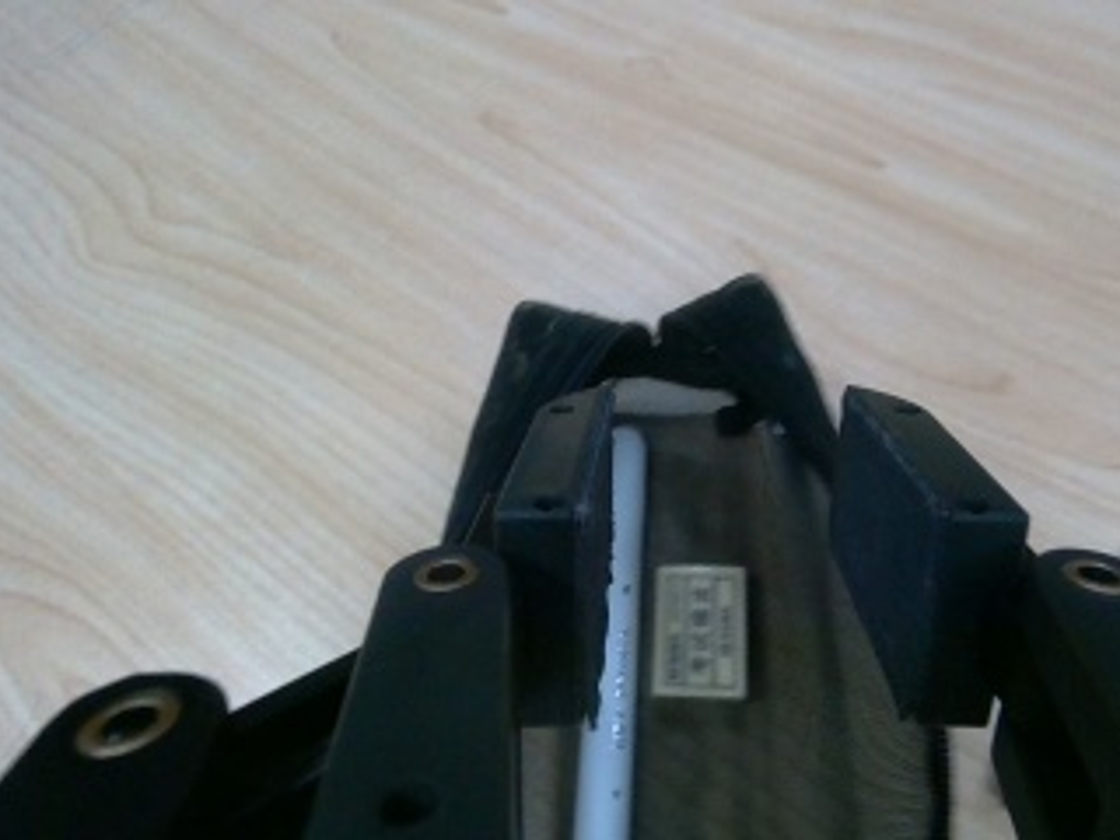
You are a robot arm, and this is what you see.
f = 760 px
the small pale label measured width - 2.4 centimeters
